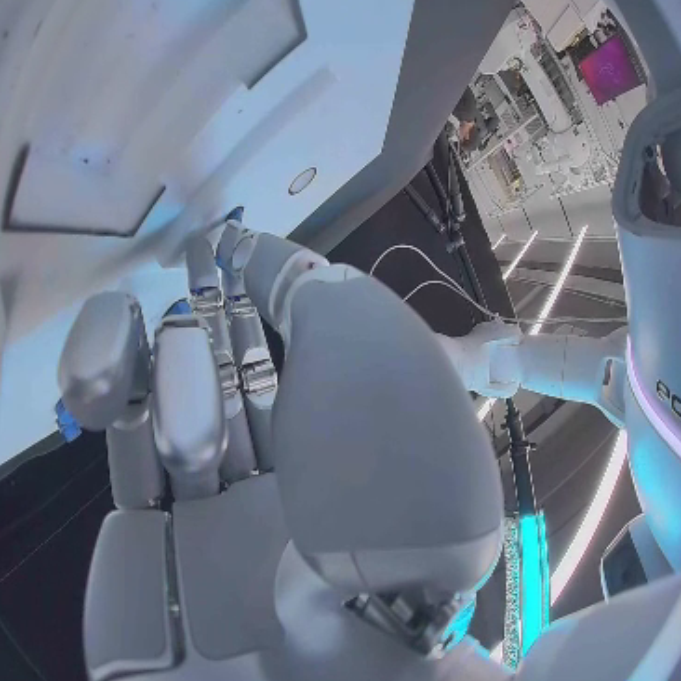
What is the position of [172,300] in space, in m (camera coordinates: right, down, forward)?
(-0.118, -0.022, 0.148)

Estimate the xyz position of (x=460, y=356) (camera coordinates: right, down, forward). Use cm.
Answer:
(19.9, 2.2, 39.3)

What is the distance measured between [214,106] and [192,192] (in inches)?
2.02

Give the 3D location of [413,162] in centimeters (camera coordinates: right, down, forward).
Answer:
(14.5, -26.1, 41.3)

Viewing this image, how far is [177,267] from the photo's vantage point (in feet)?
0.400

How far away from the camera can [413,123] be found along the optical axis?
0.220 meters

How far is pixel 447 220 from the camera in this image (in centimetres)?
64.5

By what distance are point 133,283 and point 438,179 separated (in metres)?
0.764

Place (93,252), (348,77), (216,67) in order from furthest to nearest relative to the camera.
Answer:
(348,77) → (93,252) → (216,67)

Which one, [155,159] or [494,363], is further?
[494,363]

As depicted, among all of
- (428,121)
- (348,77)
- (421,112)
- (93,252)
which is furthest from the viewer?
(428,121)

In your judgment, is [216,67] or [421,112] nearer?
[216,67]

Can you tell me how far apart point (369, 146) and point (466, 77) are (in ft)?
0.474

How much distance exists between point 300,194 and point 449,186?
0.589 metres

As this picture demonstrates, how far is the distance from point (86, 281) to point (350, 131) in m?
0.165

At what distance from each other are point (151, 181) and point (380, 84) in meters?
0.133

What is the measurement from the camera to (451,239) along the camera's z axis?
2.189 ft

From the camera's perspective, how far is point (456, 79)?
0.602ft

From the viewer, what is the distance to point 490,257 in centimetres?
133.9

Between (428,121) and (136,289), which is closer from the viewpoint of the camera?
(136,289)

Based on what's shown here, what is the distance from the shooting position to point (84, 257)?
5.9 centimetres

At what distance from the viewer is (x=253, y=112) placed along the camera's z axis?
0.240 ft

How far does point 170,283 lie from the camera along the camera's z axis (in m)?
0.131
